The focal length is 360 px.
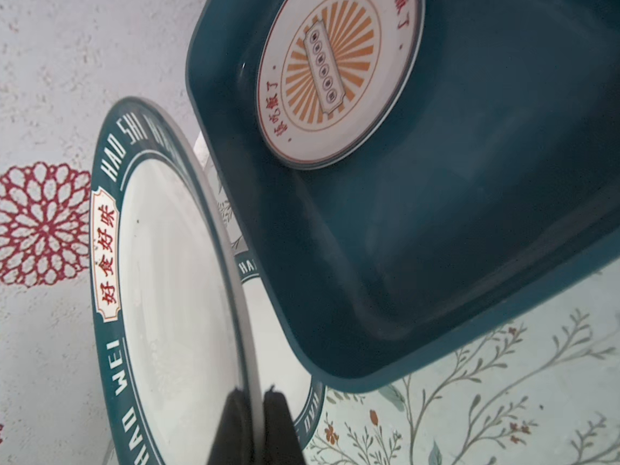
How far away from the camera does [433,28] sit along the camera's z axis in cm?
26.0

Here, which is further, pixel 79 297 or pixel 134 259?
pixel 79 297

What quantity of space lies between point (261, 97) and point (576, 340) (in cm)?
29.7

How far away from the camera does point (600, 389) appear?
0.210 m

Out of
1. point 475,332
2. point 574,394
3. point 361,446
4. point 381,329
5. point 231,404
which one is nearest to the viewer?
point 231,404

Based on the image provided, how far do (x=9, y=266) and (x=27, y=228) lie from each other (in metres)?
0.055

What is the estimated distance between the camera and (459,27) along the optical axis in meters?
0.249

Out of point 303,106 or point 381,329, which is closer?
point 381,329

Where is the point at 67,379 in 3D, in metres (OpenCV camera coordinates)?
(-0.395, 0.223, 0.551)

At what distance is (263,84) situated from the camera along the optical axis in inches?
14.14

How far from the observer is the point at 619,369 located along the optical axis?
0.205 metres

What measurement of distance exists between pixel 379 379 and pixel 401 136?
0.522 ft

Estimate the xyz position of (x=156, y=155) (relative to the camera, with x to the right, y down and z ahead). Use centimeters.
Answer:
(-6.2, -2.9, 13.7)

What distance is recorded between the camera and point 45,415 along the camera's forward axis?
0.557 meters

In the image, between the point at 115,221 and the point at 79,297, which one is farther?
the point at 79,297

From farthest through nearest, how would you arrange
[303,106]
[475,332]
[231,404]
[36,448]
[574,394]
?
[36,448] > [303,106] > [574,394] > [475,332] > [231,404]

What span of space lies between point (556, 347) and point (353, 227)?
13.8 cm

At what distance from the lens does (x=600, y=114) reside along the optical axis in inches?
8.11

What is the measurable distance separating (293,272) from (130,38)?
12.07 inches

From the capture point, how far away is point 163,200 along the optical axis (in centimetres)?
14.7

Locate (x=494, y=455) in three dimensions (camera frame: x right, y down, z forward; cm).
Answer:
(10.5, 12.1, 23.9)

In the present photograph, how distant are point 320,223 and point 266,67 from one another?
0.546ft

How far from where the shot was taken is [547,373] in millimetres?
223
